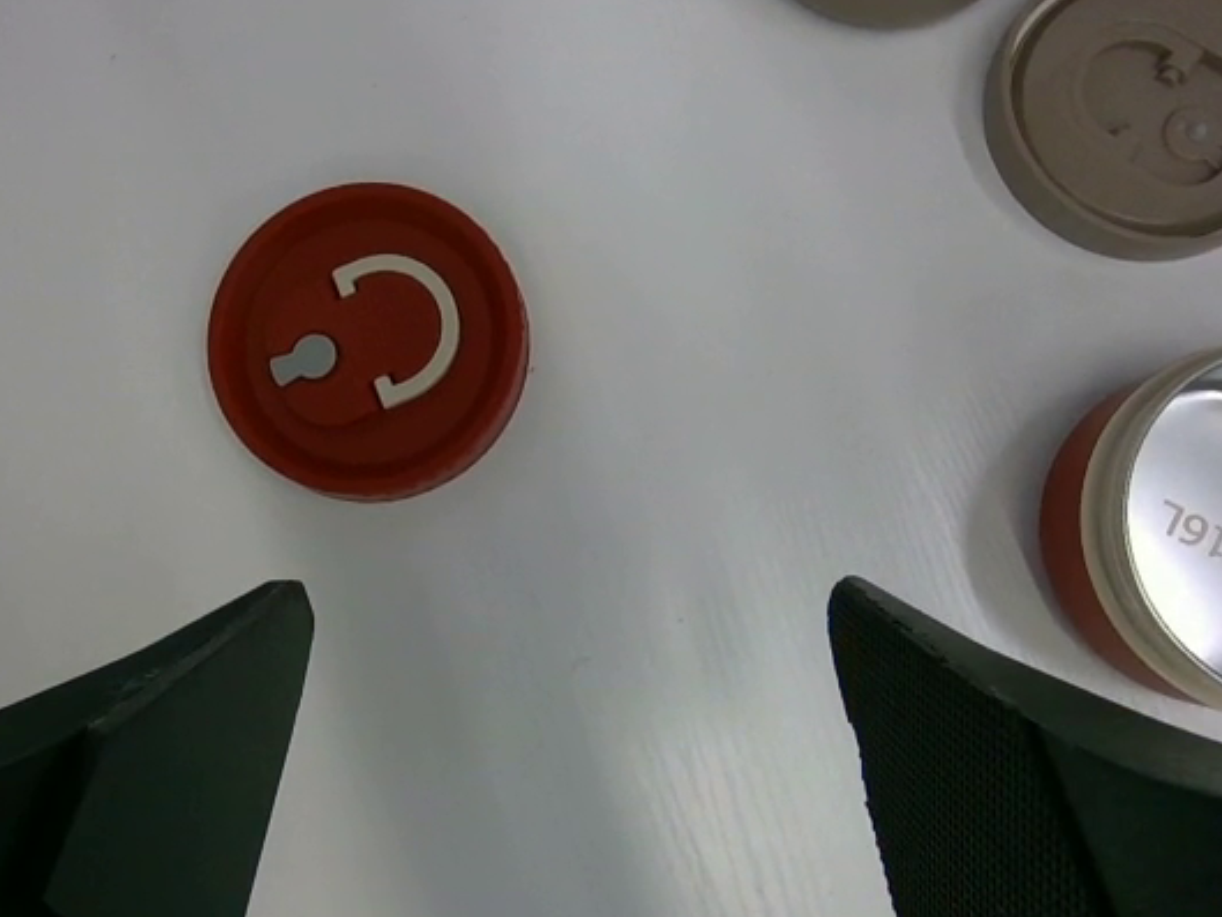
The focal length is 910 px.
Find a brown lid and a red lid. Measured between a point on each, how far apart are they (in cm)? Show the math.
Brown lid: at (1135, 79), depth: about 32.5 cm
Red lid: at (370, 317), depth: about 32.1 cm
Offset across the image: about 29.1 cm
Depth offset = 32.5 - 32.1 = 0.4 cm
Straight-line distance = sqrt(offset across the image^2 + depth offset^2) = sqrt(29.1^2 + 0.4^2) = 29.1 cm
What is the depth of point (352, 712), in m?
0.319
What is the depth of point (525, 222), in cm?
33.8
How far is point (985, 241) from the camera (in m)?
0.326
